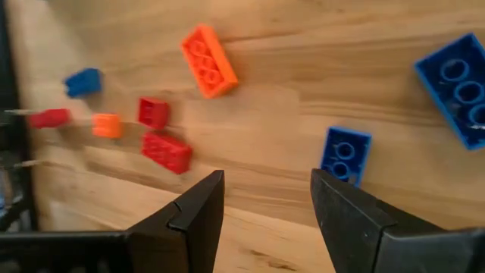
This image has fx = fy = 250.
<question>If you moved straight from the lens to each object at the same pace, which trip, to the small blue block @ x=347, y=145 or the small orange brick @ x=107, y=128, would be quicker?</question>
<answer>The small blue block.</answer>
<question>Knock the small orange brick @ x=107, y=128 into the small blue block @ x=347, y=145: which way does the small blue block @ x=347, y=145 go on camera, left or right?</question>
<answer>Right.</answer>
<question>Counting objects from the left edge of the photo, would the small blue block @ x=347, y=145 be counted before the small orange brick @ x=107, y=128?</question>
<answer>No.</answer>
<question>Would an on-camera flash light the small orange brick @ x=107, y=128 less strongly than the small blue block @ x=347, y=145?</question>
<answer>Yes.</answer>
